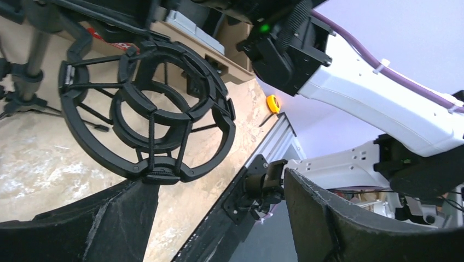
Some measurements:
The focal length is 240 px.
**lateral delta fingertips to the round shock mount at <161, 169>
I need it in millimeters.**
Maybe 28 millimeters left.

